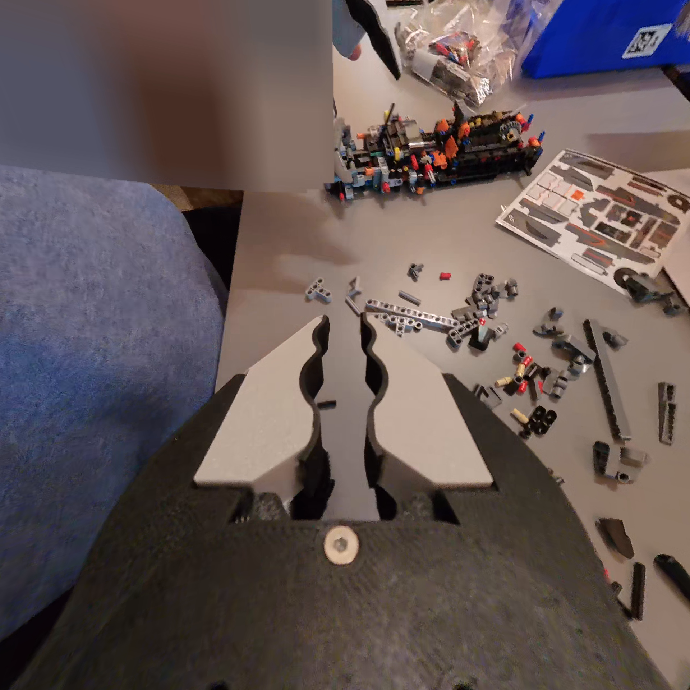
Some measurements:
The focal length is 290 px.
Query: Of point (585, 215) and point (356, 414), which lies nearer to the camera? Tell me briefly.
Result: Point (356, 414), it seems.
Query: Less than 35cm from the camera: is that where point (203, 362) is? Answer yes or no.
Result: Yes
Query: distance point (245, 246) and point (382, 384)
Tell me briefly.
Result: Roughly 28.2cm.
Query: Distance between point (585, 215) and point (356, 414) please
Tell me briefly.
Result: It's about 32.3cm.
